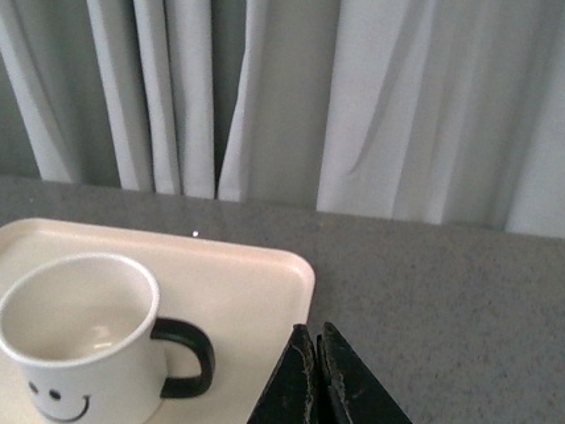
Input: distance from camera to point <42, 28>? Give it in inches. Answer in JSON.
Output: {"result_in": 19.7}
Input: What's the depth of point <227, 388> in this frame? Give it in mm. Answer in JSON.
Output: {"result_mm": 363}
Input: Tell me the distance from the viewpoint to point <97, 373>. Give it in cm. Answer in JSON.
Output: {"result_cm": 27.7}
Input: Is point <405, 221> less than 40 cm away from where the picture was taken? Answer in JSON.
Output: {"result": false}
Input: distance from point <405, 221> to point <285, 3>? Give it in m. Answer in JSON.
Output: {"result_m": 0.244}
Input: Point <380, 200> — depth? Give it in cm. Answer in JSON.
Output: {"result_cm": 52.8}
